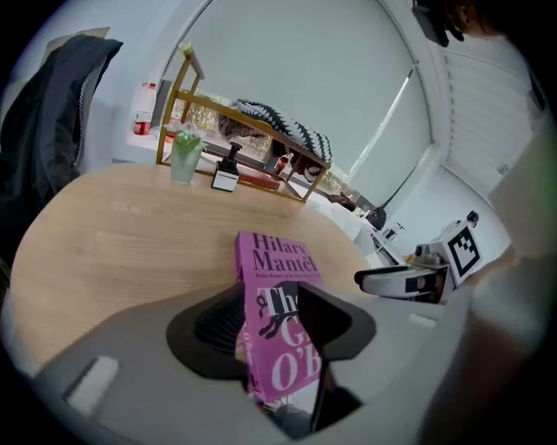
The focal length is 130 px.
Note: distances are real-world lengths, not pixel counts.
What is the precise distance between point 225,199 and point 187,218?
0.131 meters

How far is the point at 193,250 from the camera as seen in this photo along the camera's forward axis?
187 mm

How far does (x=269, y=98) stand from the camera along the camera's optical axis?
65.4 cm

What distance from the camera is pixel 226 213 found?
0.299 meters

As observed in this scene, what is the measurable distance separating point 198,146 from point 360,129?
4.494ft

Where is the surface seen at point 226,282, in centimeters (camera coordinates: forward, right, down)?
(17.6, -6.8, 9.4)

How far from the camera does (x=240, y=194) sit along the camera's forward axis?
404 millimetres

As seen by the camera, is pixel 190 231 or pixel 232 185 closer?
pixel 190 231

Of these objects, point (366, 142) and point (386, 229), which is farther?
point (386, 229)

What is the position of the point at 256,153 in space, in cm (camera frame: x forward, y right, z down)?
(100.7, -13.7, -53.4)

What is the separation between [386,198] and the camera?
204.7 cm

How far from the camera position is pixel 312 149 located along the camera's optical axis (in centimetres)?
43.5

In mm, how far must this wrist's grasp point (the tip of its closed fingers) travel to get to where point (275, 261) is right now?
107

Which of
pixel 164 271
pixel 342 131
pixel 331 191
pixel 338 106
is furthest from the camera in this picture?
pixel 331 191

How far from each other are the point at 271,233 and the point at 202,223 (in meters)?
0.161

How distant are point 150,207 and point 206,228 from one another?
11.9 centimetres

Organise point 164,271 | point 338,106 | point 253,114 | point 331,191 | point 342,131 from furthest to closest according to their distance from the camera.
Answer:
point 331,191 > point 342,131 > point 338,106 > point 253,114 > point 164,271

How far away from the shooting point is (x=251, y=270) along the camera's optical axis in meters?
0.179

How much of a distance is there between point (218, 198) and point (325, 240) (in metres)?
0.376

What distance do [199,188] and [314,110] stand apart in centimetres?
96.9

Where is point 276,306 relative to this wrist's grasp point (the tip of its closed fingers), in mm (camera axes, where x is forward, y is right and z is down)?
(42, -4, 62)

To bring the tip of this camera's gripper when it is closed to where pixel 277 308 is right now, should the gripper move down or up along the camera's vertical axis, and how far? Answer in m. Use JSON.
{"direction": "down", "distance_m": 0.064}

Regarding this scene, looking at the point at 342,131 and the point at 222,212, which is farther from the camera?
the point at 342,131

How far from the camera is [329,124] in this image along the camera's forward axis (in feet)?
2.841

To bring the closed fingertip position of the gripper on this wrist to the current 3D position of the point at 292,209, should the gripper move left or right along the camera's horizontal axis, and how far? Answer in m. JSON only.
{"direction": "right", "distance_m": 0.071}

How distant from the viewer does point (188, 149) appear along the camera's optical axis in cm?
24.9

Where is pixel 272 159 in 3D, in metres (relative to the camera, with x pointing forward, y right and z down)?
(0.955, -0.001, -0.453)
